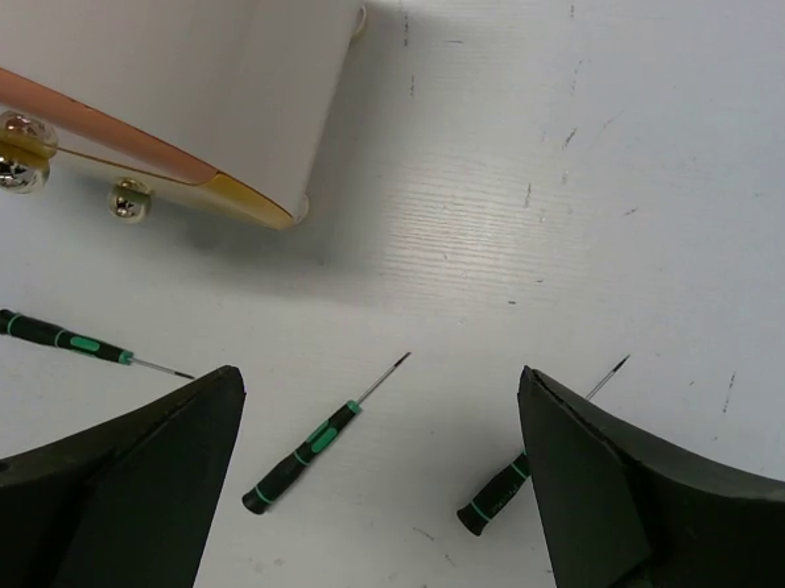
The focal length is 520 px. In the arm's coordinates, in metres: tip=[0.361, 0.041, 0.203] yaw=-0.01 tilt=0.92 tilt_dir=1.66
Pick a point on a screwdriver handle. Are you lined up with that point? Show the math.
Screwdriver handle: pixel (504, 485)
Going straight down, the gripper lands at: (429, 357)
Offset right in the image: about 0.048 m
Offset up in the image: about -0.080 m
Image right, in the arm's axes = (cos(yaw), sin(yaw)) = (cos(-0.01), sin(-0.01)) = (1.000, -0.010)
Image up, in the arm's axes = (-sin(yaw), cos(yaw)) = (0.010, 1.000)
Move = offset right * image right + offset up * image up = 0.048 * (1.000, -0.010) + (-0.080) * (0.010, 1.000) = (0.047, -0.080) m
New position = tip + move = (0.361, 0.041) + (0.047, -0.080) = (0.408, -0.039) m
Distance to move = sqrt(0.047^2 + (-0.080)^2) = 0.093 m
Lined up (within 0.02 m)? 0.093 >= 0.02, so no
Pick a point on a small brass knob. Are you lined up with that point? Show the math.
Small brass knob: pixel (15, 169)
Going straight down, the gripper lands at: (429, 357)
Offset right in the image: about -0.165 m
Offset up in the image: about 0.082 m
Image right, in the arm's axes = (cos(yaw), sin(yaw)) = (cos(-0.01), sin(-0.01)) = (1.000, -0.010)
Image up, in the arm's axes = (-sin(yaw), cos(yaw)) = (0.010, 1.000)
Move = offset right * image right + offset up * image up = -0.165 * (1.000, -0.010) + 0.082 * (0.010, 1.000) = (-0.164, 0.084) m
New position = tip + move = (0.361, 0.041) + (-0.164, 0.084) = (0.197, 0.125) m
Distance to move = sqrt((-0.164)^2 + 0.084^2) = 0.184 m
Lined up (within 0.02 m)? 0.184 >= 0.02, so no
